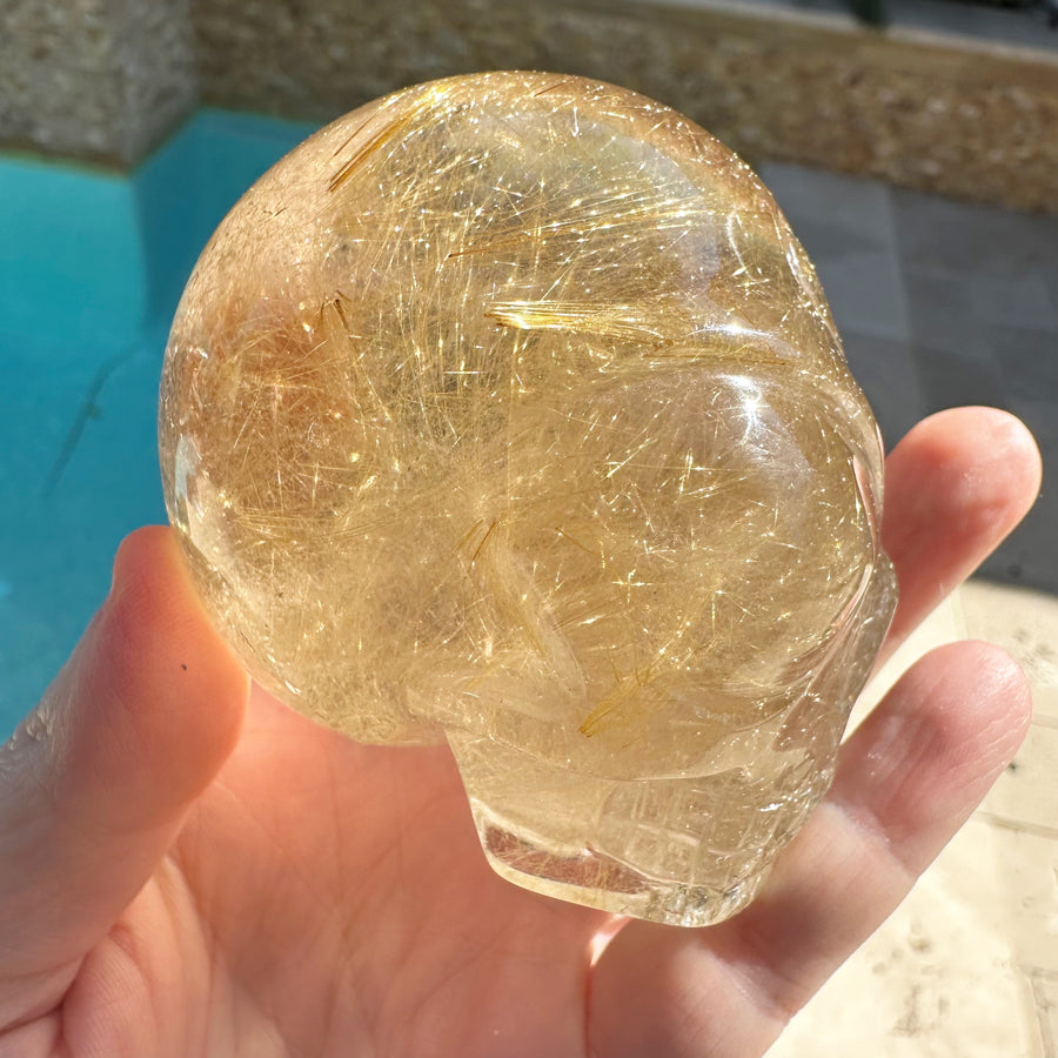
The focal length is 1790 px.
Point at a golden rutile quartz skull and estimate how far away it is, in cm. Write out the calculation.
Pixel: (542, 479)
Endpoints: (342, 120), (759, 878)
Span in the image = sqrt((759 - 342)^2 + (878 - 120)^2) = 865 px
True span ≈ 9.3 cm
Depth = focal length * true span / span in the image = 1790 * 9.3 / 865 = 19.2 cm
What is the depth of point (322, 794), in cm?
23.8
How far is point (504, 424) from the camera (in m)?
0.189
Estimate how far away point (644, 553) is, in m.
0.186
